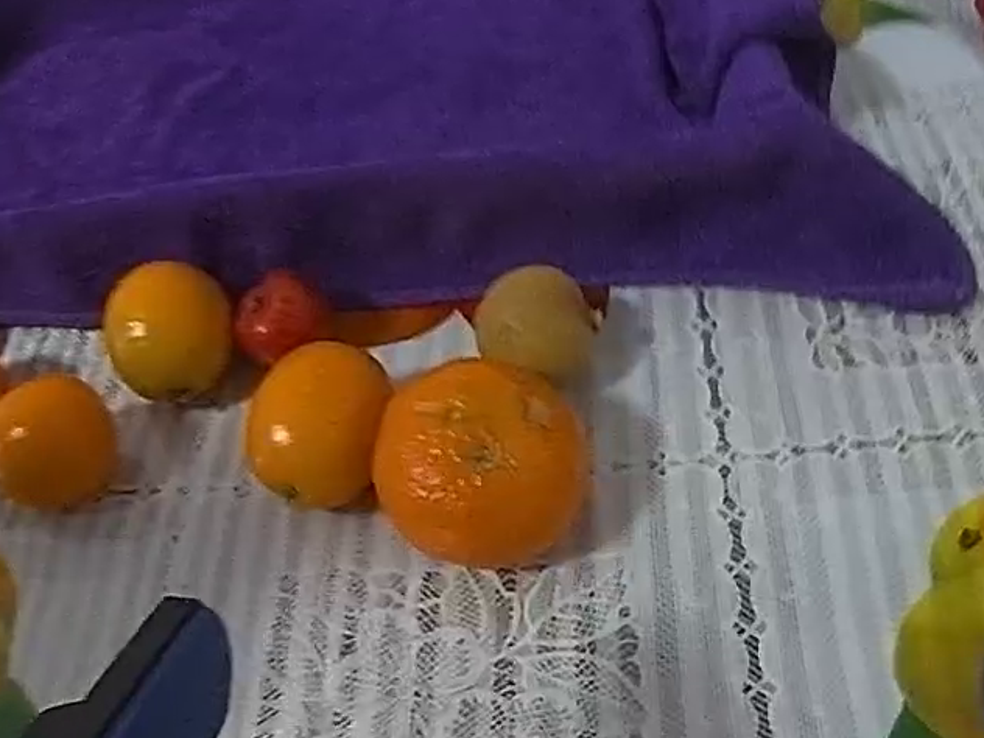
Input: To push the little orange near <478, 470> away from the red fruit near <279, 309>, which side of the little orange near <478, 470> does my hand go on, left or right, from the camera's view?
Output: Left.
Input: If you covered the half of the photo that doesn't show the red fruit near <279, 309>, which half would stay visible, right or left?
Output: Left.
